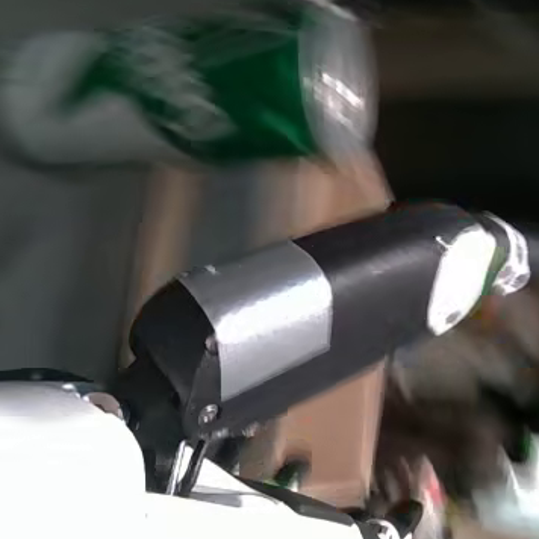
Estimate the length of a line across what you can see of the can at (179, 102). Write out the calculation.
True size ≈ 4.7 cm
Edge pixels: (175, 19), (182, 159)
Size in the image = √((182 − 175)² + (159 − 19)²) = 140 px
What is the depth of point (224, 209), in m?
0.320
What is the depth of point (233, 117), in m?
0.189
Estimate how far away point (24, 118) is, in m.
0.230
